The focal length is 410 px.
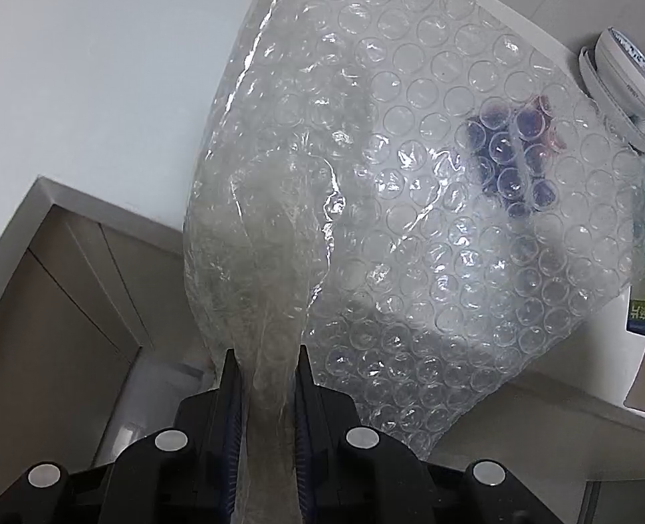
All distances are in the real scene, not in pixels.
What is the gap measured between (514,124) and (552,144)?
22 millimetres

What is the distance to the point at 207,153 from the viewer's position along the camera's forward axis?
14.4 centimetres

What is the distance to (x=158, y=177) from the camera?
207mm

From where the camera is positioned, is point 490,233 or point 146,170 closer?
point 490,233

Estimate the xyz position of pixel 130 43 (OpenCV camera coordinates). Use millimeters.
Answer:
(-129, -156, 236)

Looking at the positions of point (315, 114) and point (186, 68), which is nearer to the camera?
point (315, 114)

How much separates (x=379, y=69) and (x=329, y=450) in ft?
0.49

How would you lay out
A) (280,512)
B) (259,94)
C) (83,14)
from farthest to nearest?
(83,14) > (259,94) > (280,512)

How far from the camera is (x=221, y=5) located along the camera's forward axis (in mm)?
272

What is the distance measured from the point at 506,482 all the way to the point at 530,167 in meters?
0.14

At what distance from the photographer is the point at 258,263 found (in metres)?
0.14

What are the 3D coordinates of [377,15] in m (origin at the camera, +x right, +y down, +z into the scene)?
(0.030, -0.117, 0.171)

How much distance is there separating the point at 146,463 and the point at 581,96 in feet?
0.79

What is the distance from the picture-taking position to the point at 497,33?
0.18 meters

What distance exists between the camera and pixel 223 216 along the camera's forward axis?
0.460ft

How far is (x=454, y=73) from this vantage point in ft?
0.55

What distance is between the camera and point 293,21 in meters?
0.16

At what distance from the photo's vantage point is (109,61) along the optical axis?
0.23 metres

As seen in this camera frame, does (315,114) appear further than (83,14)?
No

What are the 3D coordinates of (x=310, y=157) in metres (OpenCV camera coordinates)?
(-0.004, -0.039, 0.151)

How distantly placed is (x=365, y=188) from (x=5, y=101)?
236mm

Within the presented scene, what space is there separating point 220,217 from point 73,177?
118mm

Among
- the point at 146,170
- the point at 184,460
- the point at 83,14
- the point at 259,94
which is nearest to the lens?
the point at 184,460
